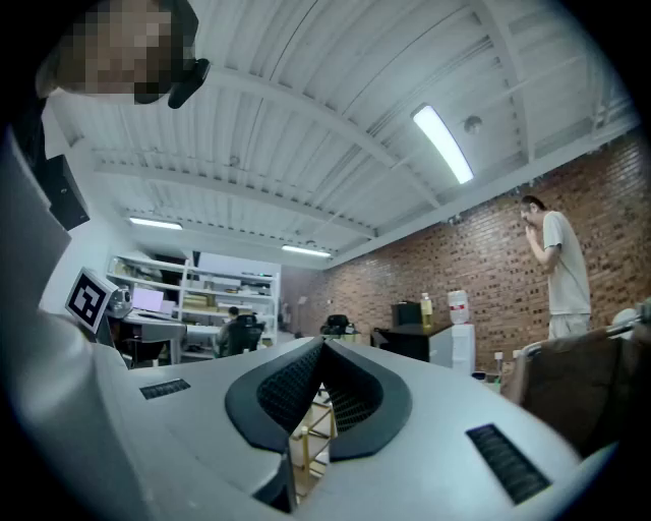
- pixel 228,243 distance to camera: 5.01 meters.
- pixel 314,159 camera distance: 2.34 meters.
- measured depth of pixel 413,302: 3.44 meters.
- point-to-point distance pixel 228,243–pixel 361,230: 4.57 meters.
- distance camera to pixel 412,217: 3.73 meters.
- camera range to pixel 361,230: 4.51 meters.
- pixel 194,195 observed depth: 2.92 meters.
